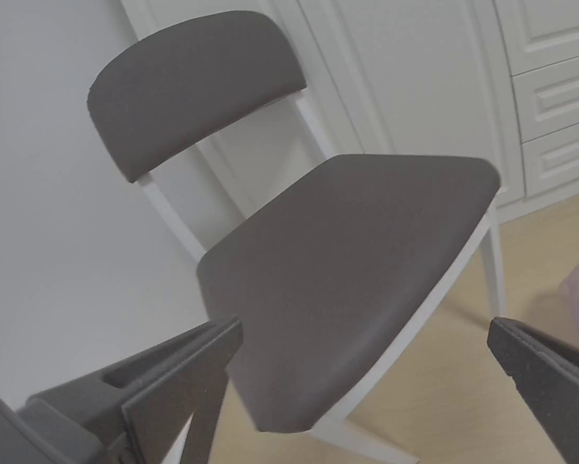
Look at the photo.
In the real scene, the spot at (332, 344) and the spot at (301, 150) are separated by 20.4 inches, point to point.
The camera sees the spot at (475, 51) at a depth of 16.1 inches.
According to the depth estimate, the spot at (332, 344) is 8.7 inches from the camera.
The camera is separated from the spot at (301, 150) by 25.6 inches.
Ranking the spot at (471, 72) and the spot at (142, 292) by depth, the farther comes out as the spot at (142, 292).
